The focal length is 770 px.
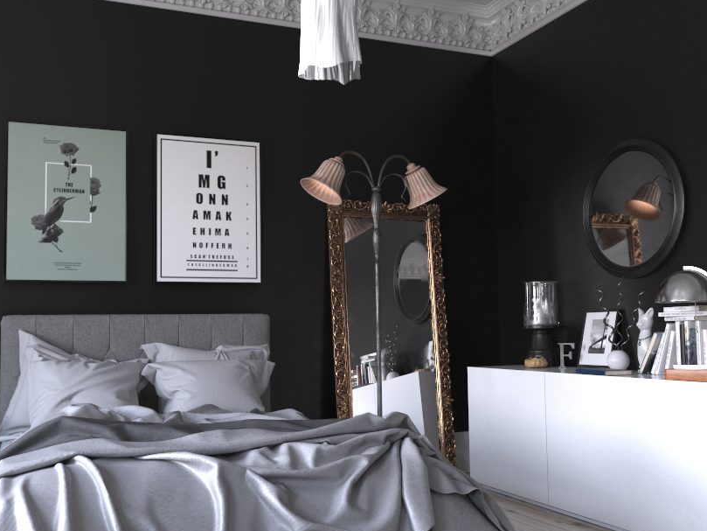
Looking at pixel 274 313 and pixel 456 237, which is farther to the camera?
pixel 456 237

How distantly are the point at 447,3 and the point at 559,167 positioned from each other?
1747 millimetres

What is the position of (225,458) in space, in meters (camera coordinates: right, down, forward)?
(-0.53, 0.79, 3.17)

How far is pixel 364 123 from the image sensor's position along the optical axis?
624 centimetres

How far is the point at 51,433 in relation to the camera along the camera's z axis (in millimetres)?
3236

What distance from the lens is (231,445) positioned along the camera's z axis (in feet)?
10.3

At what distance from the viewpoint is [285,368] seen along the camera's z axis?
5797 millimetres

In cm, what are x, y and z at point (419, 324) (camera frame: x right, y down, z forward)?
(52, 47, 615)

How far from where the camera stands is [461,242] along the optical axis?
21.3 feet

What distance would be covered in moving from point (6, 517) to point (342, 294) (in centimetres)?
358

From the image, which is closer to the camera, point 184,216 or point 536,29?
point 184,216

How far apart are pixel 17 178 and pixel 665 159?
13.7 feet

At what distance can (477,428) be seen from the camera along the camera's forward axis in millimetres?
5660

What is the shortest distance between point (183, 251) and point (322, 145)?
55.0 inches

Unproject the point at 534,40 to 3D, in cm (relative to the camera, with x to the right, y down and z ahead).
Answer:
(144, -179, 623)

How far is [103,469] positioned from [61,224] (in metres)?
2.73

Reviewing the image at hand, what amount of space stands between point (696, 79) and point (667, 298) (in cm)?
157

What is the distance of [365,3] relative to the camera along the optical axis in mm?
6256

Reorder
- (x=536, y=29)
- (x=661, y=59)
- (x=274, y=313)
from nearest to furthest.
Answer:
(x=661, y=59), (x=274, y=313), (x=536, y=29)

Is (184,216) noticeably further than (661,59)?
Yes

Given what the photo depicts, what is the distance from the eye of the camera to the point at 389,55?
20.9 feet

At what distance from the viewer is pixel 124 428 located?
329 centimetres

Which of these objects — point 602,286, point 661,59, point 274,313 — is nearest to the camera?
point 661,59
